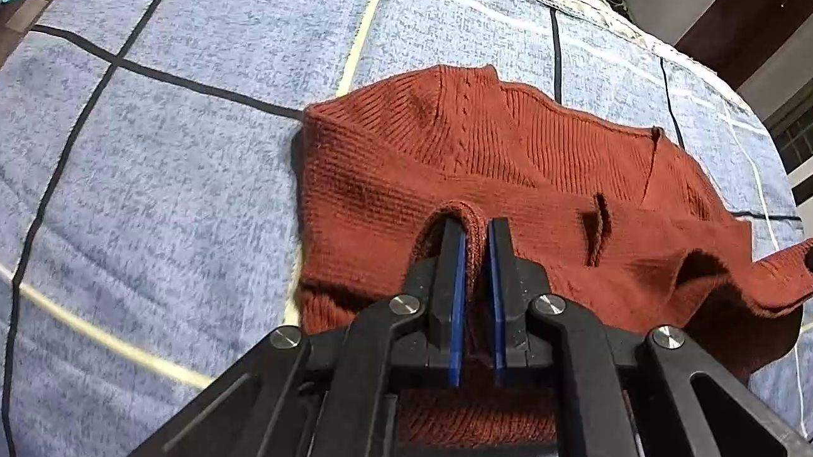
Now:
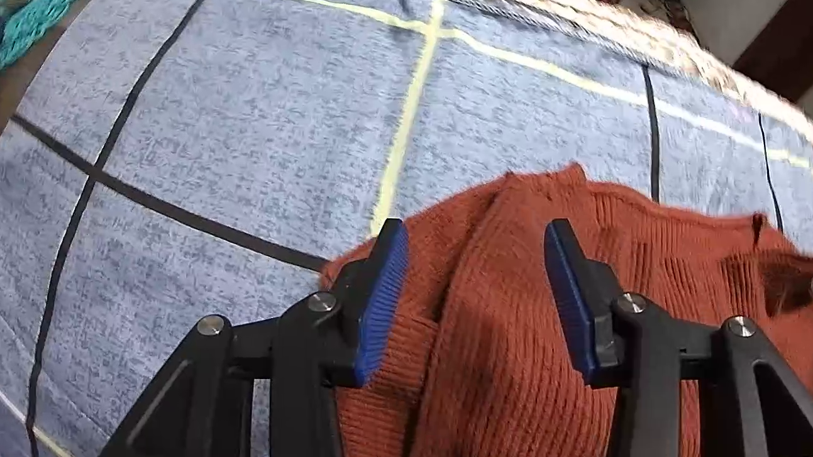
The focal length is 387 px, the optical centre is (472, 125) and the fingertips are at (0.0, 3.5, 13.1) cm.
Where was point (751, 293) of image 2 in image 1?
[649, 185]
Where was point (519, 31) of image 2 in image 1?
out of view
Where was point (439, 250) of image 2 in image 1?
[386, 107]
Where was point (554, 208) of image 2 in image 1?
[472, 90]
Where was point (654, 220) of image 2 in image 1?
[556, 115]
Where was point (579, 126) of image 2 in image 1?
[495, 45]
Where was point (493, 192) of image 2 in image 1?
[426, 74]
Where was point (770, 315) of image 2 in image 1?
[673, 209]
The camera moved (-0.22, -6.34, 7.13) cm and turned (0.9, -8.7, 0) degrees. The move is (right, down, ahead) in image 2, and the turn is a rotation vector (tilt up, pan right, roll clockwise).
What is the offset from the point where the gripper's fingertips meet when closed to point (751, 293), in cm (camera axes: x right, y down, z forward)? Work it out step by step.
Match in image 1: (649, 185)
Lens distortion: too large to triangulate
Depth ≈ 19.3 cm
Right of the camera ≈ 18.8 cm
Down from the camera ≈ 11.3 cm
Offset = (right, down, depth) - fingertips = (18.8, 11.3, 19.3) - (0.0, 3.5, 13.1) = (18.8, 7.8, 6.2) cm
Between the fingers? no
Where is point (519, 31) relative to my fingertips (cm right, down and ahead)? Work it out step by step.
Match in image 1: out of view, so can't triangulate
Depth ≈ 26.4 cm
Right of the camera ≈ 3.3 cm
Down from the camera ≈ -6.6 cm
Offset = (right, down, depth) - fingertips = (3.3, -6.6, 26.4) - (0.0, 3.5, 13.1) = (3.3, -10.1, 13.3) cm
Between the fingers? no
